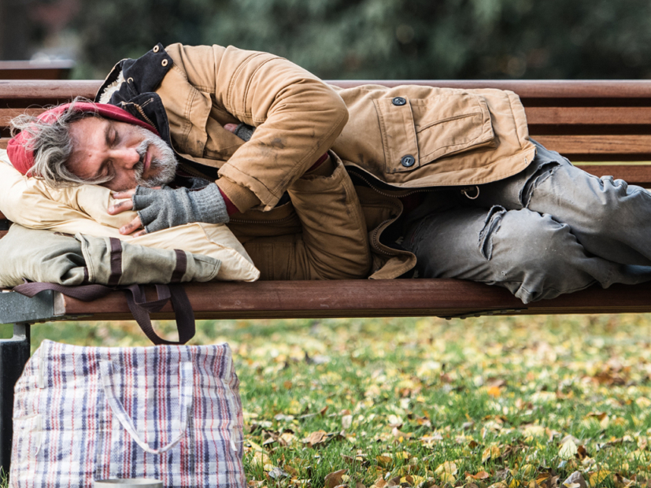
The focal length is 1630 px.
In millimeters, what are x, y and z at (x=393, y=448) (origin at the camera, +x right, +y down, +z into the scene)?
(233, 696, 5534)

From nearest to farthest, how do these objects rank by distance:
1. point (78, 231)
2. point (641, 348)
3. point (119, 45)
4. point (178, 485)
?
point (178, 485), point (78, 231), point (641, 348), point (119, 45)

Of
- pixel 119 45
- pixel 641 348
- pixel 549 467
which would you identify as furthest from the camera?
pixel 119 45

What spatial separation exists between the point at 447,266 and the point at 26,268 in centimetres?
139

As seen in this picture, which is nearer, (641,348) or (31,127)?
(31,127)

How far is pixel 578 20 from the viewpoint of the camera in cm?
3343

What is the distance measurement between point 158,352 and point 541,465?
198 centimetres

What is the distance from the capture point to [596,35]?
33.7 m

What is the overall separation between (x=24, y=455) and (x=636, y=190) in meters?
2.03

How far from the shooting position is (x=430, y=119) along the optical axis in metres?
5.40

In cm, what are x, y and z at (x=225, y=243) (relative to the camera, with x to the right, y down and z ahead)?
(-27, 0, 445)

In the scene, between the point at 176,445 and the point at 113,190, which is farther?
the point at 113,190

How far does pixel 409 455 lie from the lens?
5.41m

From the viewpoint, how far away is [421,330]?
1219 cm

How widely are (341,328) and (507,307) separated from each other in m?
7.48

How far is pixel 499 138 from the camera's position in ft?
17.5

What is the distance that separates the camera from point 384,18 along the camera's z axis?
28953 mm

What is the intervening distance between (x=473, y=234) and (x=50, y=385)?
1.67m

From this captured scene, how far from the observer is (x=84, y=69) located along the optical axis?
3314cm

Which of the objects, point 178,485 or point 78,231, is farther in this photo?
point 78,231

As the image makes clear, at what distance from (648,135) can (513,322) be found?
22.1 ft

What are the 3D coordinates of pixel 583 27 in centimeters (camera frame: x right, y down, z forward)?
(533, -446, 3356)

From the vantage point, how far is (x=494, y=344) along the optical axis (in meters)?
10.9
